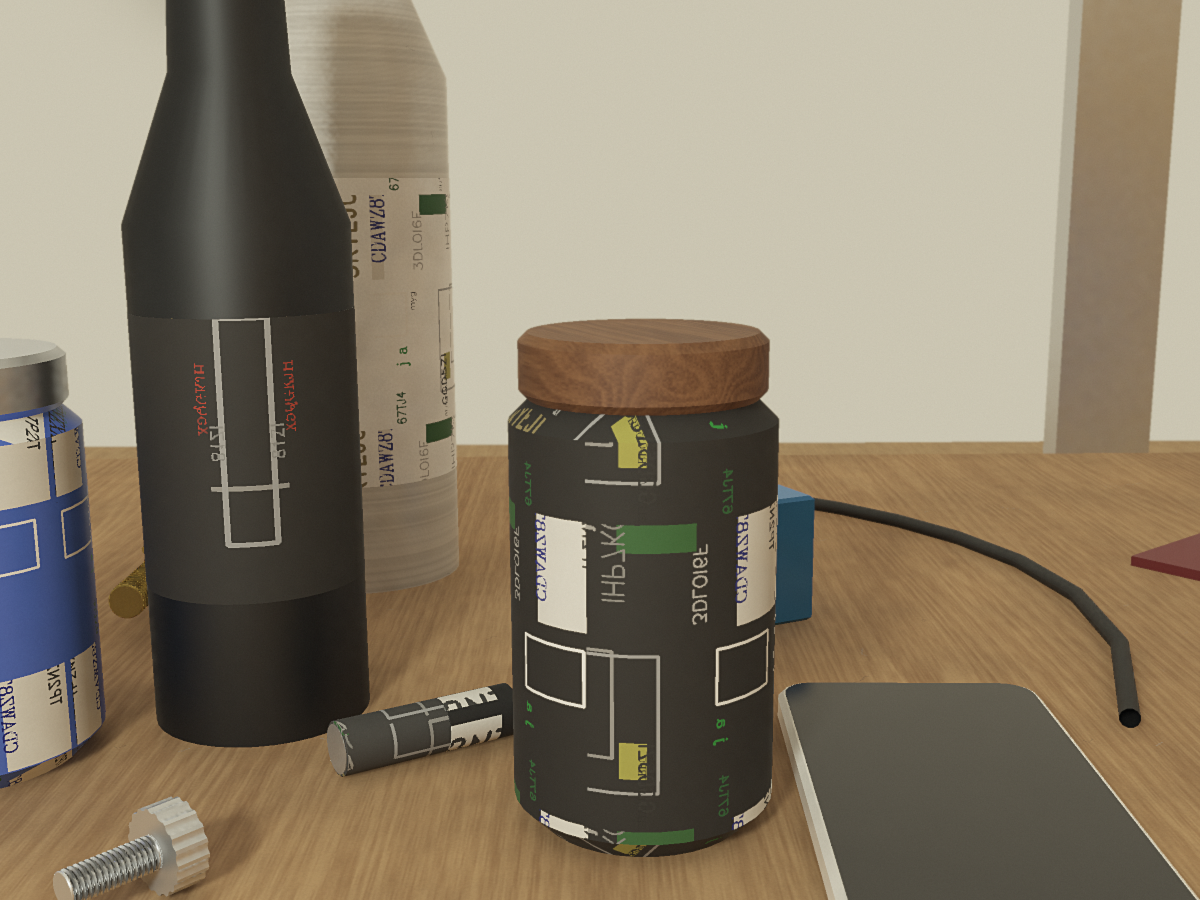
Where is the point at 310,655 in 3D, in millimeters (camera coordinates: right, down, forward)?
(-78, 55, 368)

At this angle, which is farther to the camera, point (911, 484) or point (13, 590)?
point (911, 484)

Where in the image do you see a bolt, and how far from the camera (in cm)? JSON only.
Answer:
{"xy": [148, 855], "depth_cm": 28.5}

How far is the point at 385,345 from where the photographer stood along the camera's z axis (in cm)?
48.8

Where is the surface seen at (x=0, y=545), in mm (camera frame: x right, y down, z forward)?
(-144, 23, 328)

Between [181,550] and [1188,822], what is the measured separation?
0.26m

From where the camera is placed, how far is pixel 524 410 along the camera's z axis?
30.3cm

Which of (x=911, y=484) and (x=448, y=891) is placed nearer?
(x=448, y=891)

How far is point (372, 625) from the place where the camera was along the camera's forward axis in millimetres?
466

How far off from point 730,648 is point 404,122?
0.26 meters

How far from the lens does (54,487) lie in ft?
1.11

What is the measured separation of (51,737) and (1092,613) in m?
0.33

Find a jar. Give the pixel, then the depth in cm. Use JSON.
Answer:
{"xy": [643, 581], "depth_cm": 28.7}

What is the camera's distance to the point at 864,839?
11.66 inches

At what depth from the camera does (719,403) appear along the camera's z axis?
0.29 m

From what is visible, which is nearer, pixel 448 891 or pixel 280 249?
pixel 448 891

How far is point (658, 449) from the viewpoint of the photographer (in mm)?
282

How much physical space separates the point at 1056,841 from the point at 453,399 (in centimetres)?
29.5

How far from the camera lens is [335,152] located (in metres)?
0.47
